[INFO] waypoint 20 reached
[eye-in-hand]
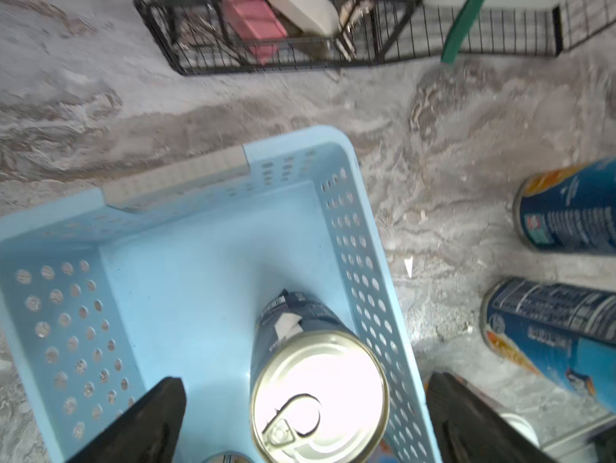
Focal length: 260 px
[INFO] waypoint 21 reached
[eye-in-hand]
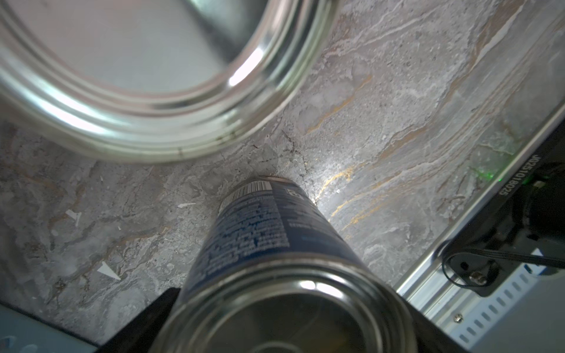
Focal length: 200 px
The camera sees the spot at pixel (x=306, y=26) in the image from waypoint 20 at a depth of eight inches.
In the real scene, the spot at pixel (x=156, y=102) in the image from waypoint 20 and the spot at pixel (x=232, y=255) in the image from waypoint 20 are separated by five inches, point to point.
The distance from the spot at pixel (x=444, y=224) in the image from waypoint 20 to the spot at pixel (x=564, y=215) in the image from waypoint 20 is four inches.
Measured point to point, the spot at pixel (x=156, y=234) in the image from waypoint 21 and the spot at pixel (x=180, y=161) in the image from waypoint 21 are two inches apart.
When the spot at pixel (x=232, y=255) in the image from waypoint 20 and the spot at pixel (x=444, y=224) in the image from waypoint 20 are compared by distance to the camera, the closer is the spot at pixel (x=232, y=255) in the image from waypoint 20.
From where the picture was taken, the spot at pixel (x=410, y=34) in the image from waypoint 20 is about ten inches away.
